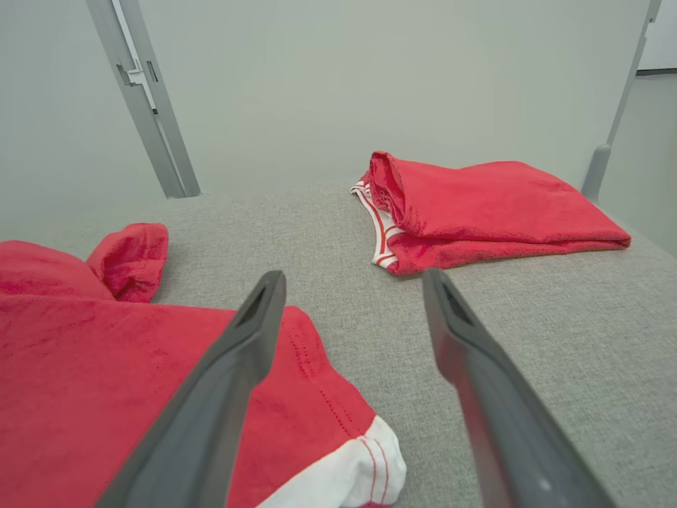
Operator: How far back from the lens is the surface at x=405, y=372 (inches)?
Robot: Around 8.0 in
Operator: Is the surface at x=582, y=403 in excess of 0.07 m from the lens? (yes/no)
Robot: Yes
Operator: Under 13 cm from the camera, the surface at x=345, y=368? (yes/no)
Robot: No
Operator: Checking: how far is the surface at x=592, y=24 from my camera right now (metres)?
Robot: Around 0.652 m
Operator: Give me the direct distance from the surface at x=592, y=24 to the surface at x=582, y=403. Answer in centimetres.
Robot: Around 79.4 cm
